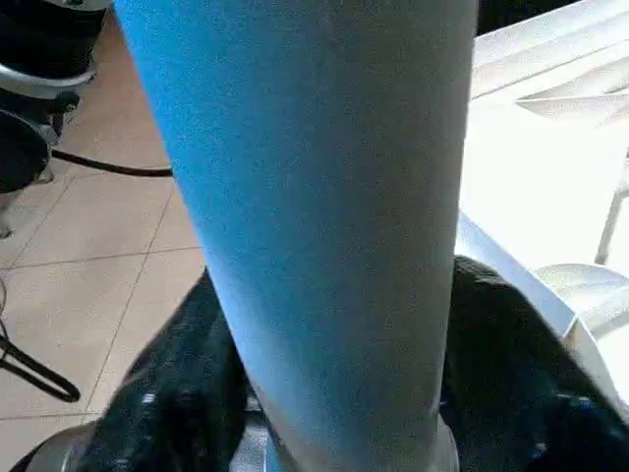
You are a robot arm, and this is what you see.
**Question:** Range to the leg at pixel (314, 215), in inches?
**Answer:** 2.0 inches

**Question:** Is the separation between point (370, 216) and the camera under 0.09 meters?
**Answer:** Yep

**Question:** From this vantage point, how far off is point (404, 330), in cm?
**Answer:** 6.5 centimeters

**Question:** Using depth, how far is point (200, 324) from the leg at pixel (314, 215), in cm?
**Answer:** 3.7 centimeters

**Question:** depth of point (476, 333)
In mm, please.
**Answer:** 74 millimeters

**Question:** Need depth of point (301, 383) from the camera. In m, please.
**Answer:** 0.069 meters

